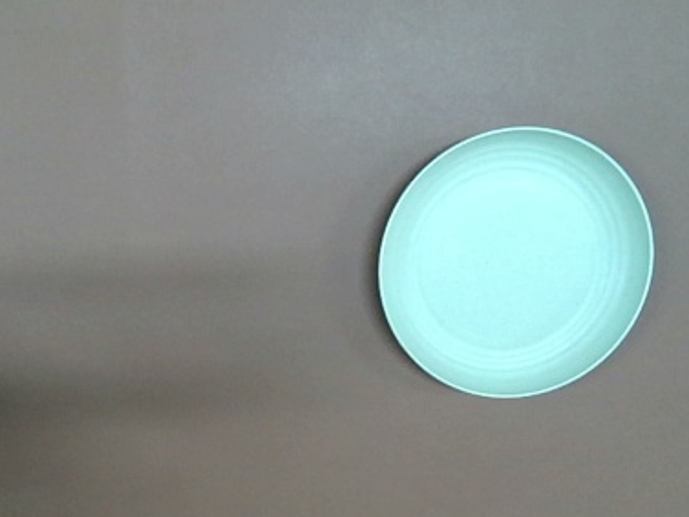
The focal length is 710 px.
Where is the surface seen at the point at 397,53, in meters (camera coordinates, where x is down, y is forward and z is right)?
(-0.161, 0.588, 0.040)

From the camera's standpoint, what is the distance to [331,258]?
608 millimetres

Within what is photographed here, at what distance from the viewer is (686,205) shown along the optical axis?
0.619m

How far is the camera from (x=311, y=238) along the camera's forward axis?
60.4cm

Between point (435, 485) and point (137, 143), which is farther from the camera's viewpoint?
point (435, 485)

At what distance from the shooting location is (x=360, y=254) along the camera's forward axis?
609 millimetres

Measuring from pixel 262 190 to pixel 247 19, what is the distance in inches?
5.32

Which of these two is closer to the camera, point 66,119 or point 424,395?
point 66,119

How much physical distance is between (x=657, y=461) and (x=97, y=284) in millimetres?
524

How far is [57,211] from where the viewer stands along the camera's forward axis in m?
0.588

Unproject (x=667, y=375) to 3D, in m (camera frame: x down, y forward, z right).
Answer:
(0.104, 0.640, 0.282)

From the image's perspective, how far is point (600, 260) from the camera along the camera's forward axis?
24.36 inches

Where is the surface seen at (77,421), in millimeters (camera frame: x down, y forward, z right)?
(148, 614, -243)

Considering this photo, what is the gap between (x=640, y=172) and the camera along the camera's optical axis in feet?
2.013

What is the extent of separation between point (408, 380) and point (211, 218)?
0.731ft

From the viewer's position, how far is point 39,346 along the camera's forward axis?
0.603 metres

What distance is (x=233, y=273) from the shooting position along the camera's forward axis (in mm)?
604

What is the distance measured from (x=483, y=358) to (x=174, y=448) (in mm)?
287

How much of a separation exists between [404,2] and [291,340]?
0.947ft

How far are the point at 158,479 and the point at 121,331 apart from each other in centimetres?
14.4
